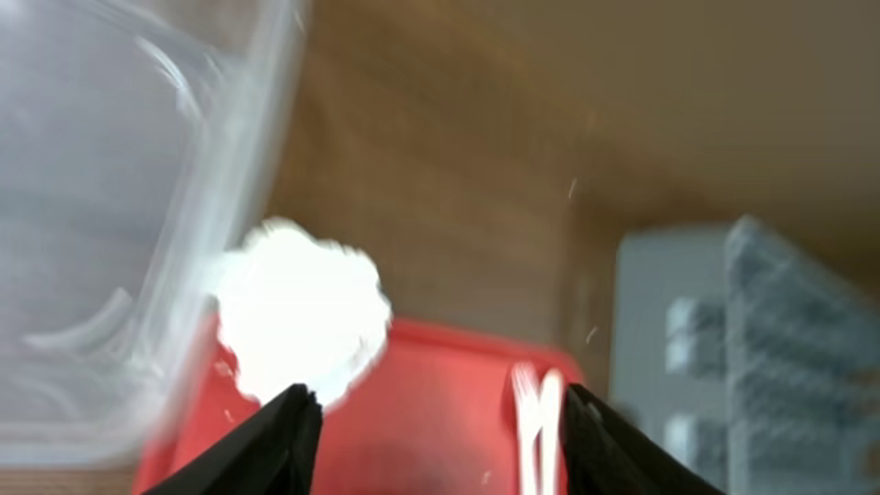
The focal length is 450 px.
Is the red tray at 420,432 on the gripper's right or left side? Left
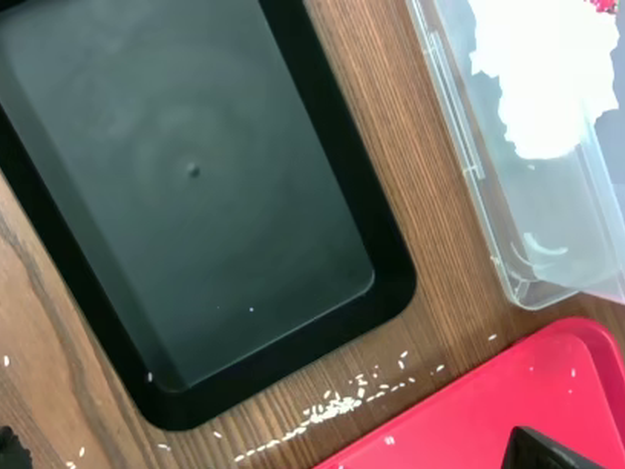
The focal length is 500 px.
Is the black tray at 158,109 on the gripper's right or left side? Left
